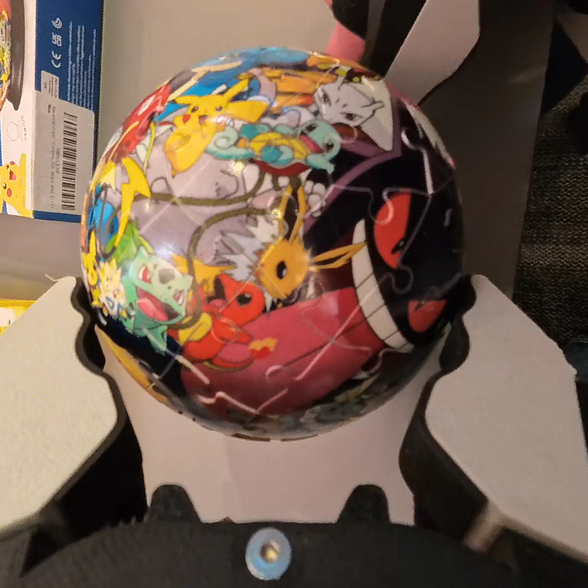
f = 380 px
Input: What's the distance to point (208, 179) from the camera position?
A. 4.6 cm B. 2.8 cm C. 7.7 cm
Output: C.
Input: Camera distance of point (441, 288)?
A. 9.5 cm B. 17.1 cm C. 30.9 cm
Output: A.
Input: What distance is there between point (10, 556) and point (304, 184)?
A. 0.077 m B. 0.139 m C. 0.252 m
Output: A.
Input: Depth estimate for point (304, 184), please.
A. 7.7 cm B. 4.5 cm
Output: A.
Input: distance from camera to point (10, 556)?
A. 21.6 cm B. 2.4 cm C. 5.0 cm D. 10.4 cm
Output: C.
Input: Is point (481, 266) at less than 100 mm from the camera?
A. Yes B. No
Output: B.
